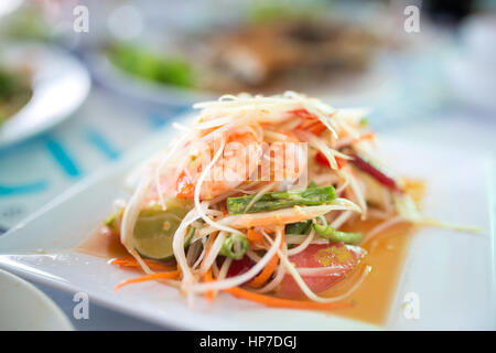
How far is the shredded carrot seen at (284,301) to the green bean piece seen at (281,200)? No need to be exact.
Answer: 0.05 m
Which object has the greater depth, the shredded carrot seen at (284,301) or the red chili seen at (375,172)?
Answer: the red chili
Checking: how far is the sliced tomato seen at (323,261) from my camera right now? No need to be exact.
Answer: 0.30 m
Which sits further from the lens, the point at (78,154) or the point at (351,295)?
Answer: the point at (78,154)
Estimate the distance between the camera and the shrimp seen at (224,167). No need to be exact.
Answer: 0.31 m
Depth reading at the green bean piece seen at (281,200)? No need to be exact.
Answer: 0.31 m
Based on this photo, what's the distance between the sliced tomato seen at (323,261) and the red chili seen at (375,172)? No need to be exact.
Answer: 0.07 m
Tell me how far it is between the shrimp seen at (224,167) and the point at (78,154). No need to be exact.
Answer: 0.18 m
